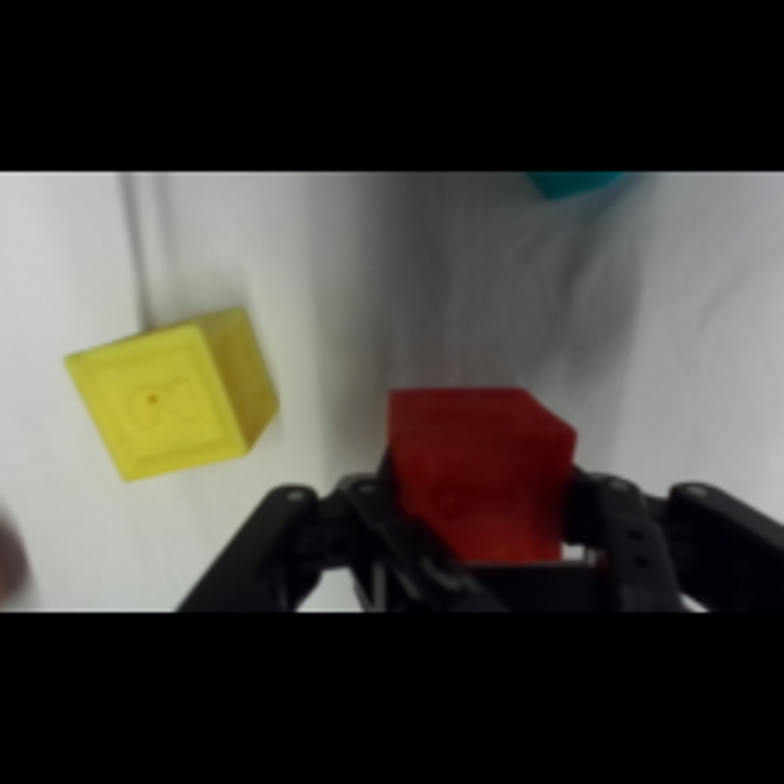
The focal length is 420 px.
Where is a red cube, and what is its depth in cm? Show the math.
Position in the image: (477, 474)
Edges: (393, 477), (568, 477)
Span in pixels = 568 - 393 = 175 px
Physical span ≈ 5.3 cm
Depth = focal length × physical span / span in pixels = 420 × 5.3 / 175 = 12.7 cm
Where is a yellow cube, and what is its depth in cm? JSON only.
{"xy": [173, 393], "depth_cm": 16.7}
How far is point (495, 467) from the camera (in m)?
0.125
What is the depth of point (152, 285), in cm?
20.1
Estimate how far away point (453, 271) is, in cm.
19.8
